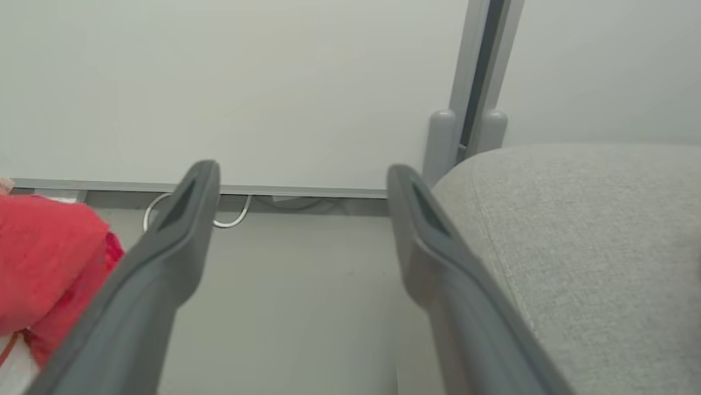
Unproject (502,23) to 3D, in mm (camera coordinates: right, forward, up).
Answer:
(214, 602, 247)

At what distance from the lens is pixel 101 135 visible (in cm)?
68.6

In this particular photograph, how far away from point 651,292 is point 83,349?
28.2 centimetres

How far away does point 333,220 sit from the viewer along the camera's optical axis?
81.8 cm

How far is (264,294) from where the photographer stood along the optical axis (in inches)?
26.61

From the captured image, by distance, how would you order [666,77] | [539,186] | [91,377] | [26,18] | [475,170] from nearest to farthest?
1. [91,377]
2. [539,186]
3. [475,170]
4. [26,18]
5. [666,77]

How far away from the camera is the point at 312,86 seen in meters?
0.645

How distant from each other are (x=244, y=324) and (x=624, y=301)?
504 mm

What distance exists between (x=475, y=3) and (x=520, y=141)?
0.810ft

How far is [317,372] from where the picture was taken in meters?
0.585

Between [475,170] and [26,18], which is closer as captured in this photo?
[475,170]

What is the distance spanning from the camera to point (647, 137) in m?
0.722

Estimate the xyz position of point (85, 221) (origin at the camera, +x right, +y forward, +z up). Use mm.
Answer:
(-147, 225, -14)

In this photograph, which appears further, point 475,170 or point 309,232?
point 309,232

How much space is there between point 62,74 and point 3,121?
6.46 inches

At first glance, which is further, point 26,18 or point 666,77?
point 666,77

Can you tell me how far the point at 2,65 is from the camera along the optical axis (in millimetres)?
602

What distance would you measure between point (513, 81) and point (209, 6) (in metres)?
0.464

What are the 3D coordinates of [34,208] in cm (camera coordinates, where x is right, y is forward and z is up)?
(-16.4, 20.5, -0.7)

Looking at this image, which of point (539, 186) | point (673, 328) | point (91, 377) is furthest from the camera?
point (539, 186)

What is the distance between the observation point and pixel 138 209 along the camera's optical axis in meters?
0.808

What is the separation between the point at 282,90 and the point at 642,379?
0.554 metres

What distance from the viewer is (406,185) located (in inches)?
3.78
